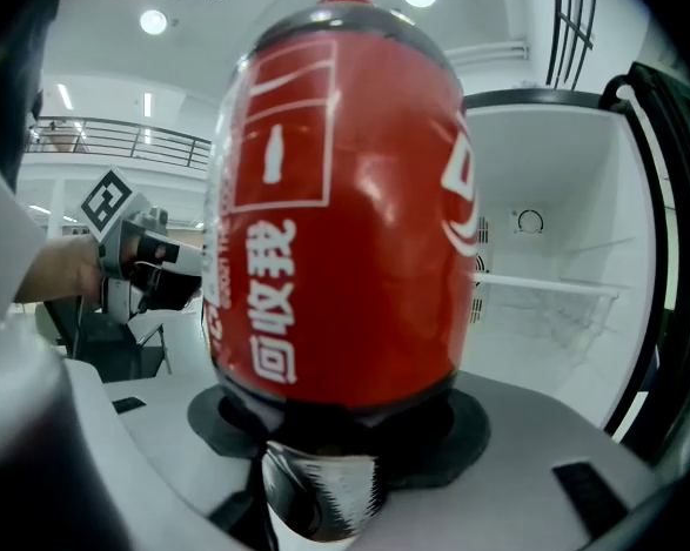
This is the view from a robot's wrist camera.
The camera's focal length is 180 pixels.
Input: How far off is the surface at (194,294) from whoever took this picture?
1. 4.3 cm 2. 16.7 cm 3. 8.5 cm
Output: 2
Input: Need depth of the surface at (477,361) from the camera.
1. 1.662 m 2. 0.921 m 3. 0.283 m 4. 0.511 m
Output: 3
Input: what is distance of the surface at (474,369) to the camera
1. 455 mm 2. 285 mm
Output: 2
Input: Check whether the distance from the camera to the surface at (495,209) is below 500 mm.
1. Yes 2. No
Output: 1
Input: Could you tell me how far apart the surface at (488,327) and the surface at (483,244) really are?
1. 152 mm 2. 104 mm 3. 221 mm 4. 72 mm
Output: 1
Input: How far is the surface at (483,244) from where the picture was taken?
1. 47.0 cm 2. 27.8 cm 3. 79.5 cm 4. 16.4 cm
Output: 2
